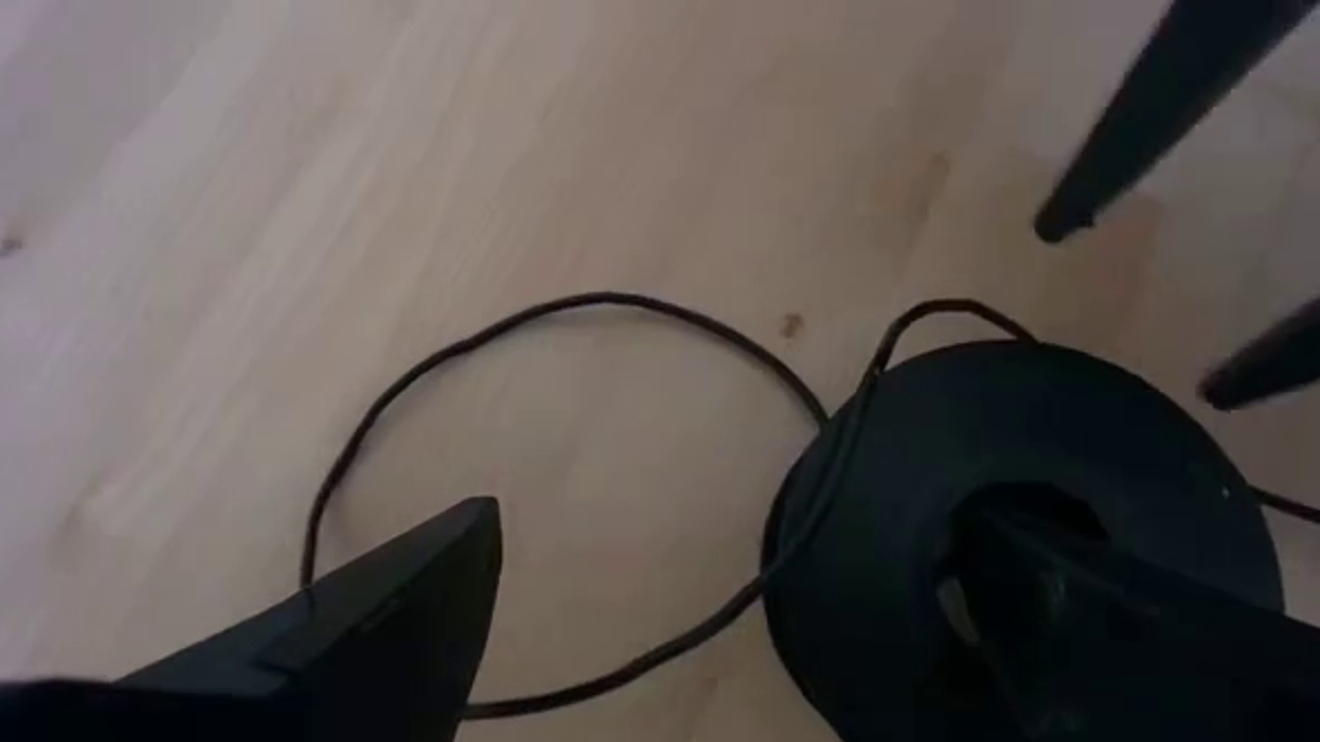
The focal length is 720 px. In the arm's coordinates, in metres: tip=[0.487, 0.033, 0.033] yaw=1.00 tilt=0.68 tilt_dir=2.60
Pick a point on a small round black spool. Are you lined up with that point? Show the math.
Small round black spool: at (995, 413)
Spot straight below the gripper: (722, 557)
Gap right in the picture: about 0.040 m
Gap up in the picture: about 0.016 m
Picture right, in the arm's axes = (cos(yaw), sin(yaw)) = (cos(1.00), sin(1.00)) = (0.540, 0.841)
Picture up, in the arm's axes = (-sin(yaw), cos(yaw)) = (-0.841, 0.540)
Move = gap right * picture right + gap up * picture up = 0.040 * (0.540, 0.841) + 0.016 * (-0.841, 0.540) = (0.008, 0.042) m
New position = tip + move = (0.487, 0.033) + (0.008, 0.042) = (0.495, 0.075) m
Length of the move = sqrt(0.008^2 + 0.042^2) = 0.043 m
Lined up (within 0.02 m)? 0.043 >= 0.02, so no
